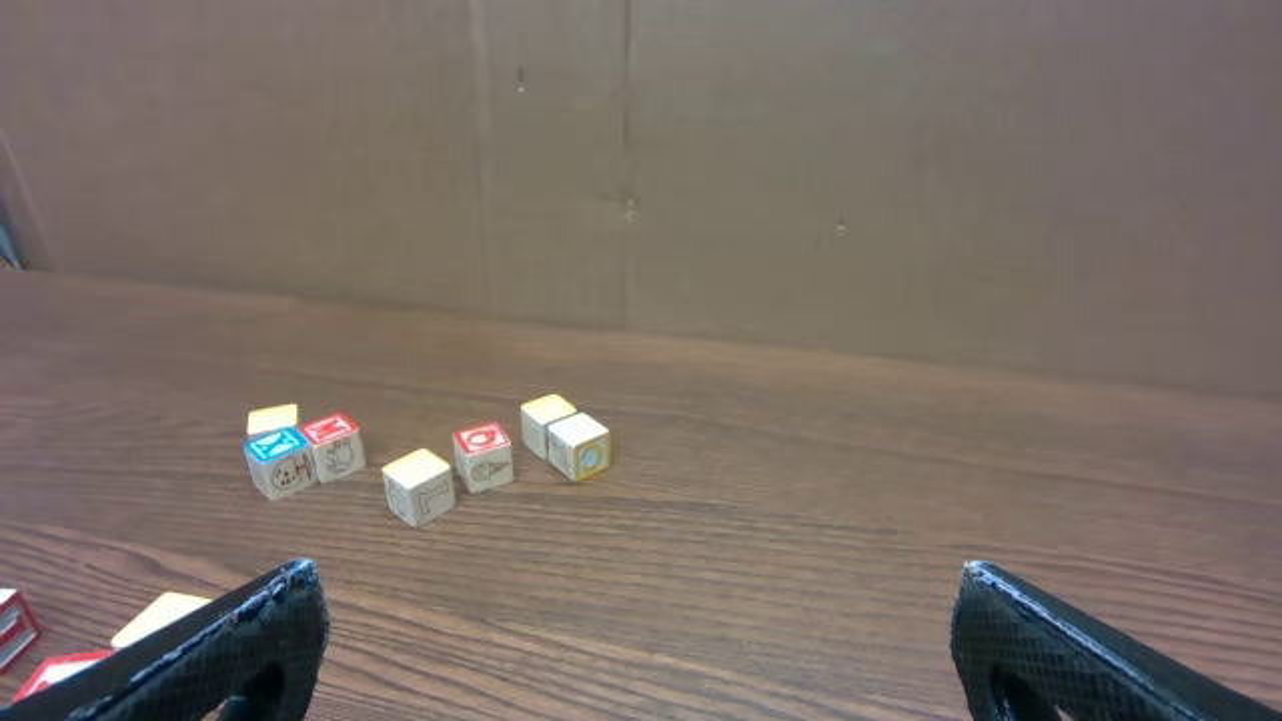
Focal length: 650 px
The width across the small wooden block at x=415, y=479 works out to 3.9 cm.
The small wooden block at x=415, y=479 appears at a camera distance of 37.8 cm.
